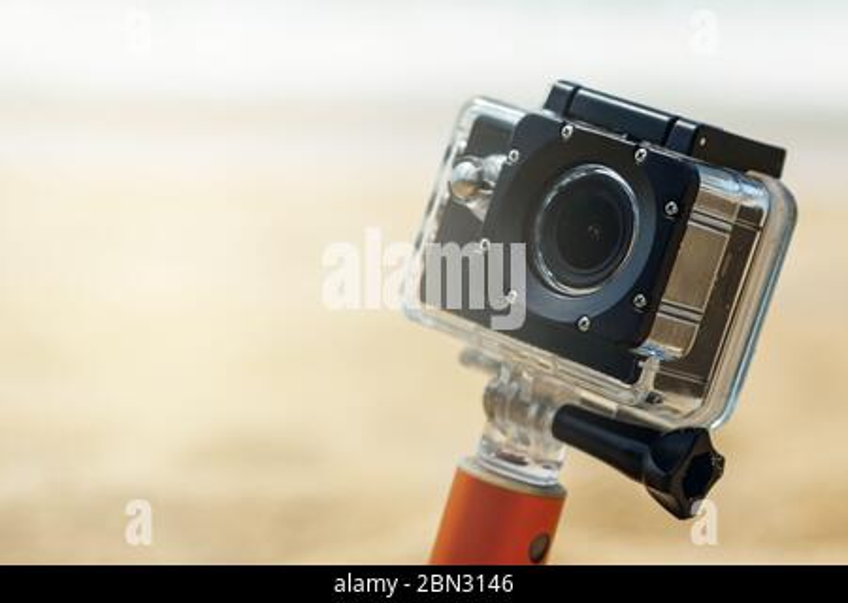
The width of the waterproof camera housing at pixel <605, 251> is 6.9 cm.
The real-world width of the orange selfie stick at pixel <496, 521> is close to 2.5 cm.
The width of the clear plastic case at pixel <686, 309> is 6.9 cm.
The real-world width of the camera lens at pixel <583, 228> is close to 2.6 cm.
